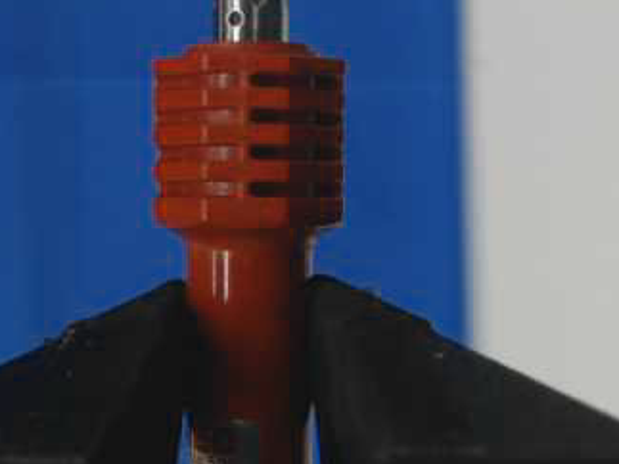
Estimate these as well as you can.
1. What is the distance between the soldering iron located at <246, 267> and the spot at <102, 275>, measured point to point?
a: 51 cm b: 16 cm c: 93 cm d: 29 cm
b: 16 cm
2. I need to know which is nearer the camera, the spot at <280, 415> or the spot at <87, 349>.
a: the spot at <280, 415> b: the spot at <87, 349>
b: the spot at <87, 349>
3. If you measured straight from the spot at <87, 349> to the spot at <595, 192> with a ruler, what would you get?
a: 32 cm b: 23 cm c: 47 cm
b: 23 cm
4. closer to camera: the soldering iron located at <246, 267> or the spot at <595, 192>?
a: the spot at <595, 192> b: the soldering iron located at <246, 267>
b: the soldering iron located at <246, 267>
